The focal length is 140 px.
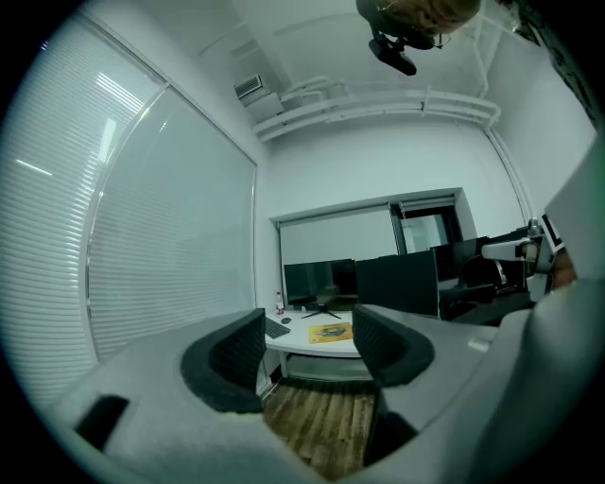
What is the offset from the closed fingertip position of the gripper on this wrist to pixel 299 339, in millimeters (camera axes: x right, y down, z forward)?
(-44, 526, 619)

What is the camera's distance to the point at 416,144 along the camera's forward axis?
119.3cm

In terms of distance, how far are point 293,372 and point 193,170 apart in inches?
77.78

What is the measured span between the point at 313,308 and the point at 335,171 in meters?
1.409

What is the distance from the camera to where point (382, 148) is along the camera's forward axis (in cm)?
132.4

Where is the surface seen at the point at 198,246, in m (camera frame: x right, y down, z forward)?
(-0.671, 0.039, 0.780)

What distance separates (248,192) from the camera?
132.3 centimetres

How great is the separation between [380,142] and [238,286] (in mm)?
2078

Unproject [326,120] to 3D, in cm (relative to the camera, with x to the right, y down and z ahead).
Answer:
(24.3, -137.3, 134.5)

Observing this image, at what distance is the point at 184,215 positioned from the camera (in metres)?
0.699

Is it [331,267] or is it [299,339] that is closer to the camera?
[299,339]

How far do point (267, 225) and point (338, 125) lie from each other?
162.4 centimetres

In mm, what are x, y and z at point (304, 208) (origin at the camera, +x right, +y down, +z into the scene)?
(-5, -334, 1477)

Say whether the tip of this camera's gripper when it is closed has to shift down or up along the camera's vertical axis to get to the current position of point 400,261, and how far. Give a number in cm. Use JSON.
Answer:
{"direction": "down", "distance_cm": 5.9}

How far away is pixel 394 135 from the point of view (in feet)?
4.259

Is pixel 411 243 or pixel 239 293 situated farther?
pixel 411 243

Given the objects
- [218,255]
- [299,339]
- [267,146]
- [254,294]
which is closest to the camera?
[299,339]

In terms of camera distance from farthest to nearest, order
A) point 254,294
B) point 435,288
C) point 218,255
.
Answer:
point 254,294 → point 218,255 → point 435,288

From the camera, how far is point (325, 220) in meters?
1.543

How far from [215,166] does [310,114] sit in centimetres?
131.3

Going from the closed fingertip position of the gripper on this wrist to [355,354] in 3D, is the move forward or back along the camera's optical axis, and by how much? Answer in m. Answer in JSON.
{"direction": "forward", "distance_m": 0.459}

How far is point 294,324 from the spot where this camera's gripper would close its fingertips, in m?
1.035

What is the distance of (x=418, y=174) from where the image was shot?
1.151 meters

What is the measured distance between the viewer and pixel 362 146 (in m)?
1.406

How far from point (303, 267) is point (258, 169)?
3.940ft

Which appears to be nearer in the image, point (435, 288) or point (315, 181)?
point (435, 288)

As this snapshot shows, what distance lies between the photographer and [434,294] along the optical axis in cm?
49.1
